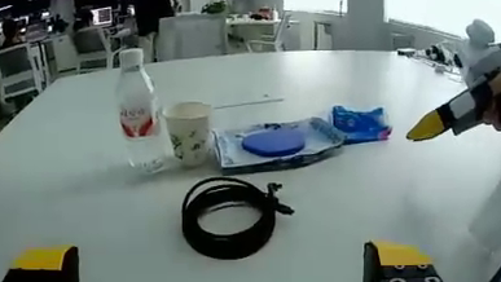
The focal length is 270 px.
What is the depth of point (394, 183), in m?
0.331
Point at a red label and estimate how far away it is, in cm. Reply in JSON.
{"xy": [137, 115], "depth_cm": 34.5}
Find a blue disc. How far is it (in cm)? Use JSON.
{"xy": [273, 142], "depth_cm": 43.3}
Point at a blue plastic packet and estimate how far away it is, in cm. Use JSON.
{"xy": [359, 123], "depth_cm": 47.3}
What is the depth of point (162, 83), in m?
0.830
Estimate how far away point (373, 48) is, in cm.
258.7
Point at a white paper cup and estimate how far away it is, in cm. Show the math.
Pixel: (187, 132)
Opposite edges: (187, 102), (187, 166)
Apparent size = 166 − 102 = 64 px
Real size ≈ 9.6 cm
Distance = focal length × real size ÷ apparent size = 270 × 9.6 ÷ 64 = 40.5 cm
